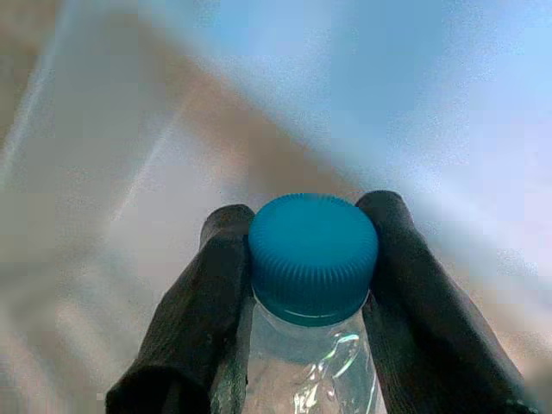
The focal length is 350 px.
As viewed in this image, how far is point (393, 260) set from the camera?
0.070m

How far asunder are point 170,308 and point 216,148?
171 mm

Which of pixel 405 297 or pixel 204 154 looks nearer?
pixel 405 297

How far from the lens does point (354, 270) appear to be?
0.238 ft

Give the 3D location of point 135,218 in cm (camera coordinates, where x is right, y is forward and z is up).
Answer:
(-10.5, 26.1, -1.2)

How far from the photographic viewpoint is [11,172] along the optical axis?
0.199 metres

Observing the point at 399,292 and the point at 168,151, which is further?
the point at 168,151

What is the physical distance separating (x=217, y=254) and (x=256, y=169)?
0.142 m

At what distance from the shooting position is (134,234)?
10.38 inches

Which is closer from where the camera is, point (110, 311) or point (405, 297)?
point (405, 297)

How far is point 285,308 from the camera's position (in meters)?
0.078

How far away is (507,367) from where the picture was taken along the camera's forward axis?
58 millimetres

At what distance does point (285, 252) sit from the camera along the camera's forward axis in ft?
0.245

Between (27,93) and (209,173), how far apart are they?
106 millimetres

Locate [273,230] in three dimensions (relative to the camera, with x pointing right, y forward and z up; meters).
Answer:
(0.000, 0.079, -0.006)

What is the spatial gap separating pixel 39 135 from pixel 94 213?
0.080 m

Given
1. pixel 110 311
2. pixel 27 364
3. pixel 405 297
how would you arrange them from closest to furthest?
pixel 405 297 < pixel 27 364 < pixel 110 311

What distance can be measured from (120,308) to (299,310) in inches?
9.48

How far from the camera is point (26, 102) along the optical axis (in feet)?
0.597

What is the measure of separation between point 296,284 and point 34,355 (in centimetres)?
23.7

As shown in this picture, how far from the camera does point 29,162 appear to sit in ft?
0.659

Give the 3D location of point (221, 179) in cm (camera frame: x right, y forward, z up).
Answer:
(-3.5, 22.5, 1.5)

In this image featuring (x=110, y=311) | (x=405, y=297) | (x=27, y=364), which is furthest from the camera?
(x=110, y=311)
